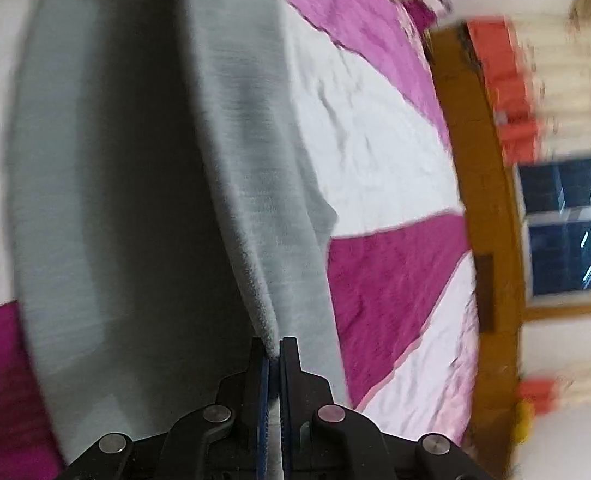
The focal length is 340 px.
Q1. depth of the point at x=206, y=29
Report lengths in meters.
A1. ~0.148m

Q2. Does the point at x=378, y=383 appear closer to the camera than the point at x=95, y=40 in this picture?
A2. no

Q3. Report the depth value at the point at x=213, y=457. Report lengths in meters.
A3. ~0.062m

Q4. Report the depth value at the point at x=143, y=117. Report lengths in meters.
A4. ~0.145m

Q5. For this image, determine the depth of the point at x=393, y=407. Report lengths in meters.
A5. ~0.370m

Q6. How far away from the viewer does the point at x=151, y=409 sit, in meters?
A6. ~0.126m

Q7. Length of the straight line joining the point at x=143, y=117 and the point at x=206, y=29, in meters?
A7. ~0.058m

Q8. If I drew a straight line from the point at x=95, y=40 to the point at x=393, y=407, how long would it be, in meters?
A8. ~0.454m

